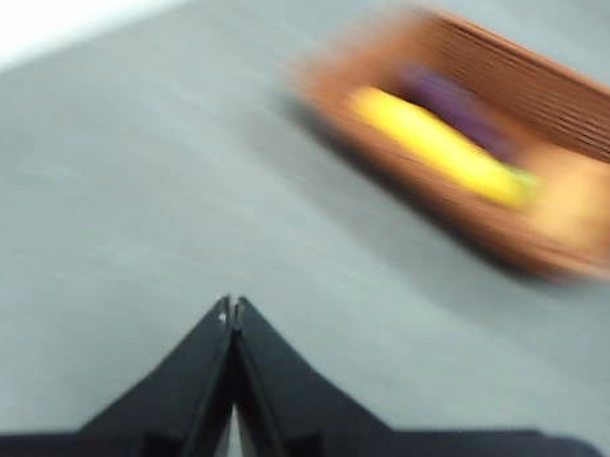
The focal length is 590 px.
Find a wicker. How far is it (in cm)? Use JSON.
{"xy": [546, 108], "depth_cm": 52.6}
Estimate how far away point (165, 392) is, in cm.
8.8
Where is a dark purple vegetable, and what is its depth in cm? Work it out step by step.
Pixel: (427, 88)
Edges: (401, 71), (512, 144)
Size in pixels = sqrt((512 - 401)**2 + (144 - 71)**2) = 133 px
Physical size ~ 12.5 cm
Depth = focal length * physical size / size in pixels = 590 * 12.5 / 133 = 55.5 cm
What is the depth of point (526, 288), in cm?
44.3
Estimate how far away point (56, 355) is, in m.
0.43
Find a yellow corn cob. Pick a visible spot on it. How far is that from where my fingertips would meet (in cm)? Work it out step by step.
Where the fingertips would meet: at (232, 317), depth ~ 13.3 cm
Yellow corn cob: at (407, 123), depth ~ 49.6 cm
Forward = object depth - fingertip depth = 49.6 - 13.3 = 36.3 cm
Right of the fingertips ~ 14.6 cm
Down from the fingertips ~ -8.8 cm
Distance = sqrt(forward**2 + right**2 + down**2) = sqrt(36.3**2 + 14.6**2 + (-8.8)**2) = 40.1 cm
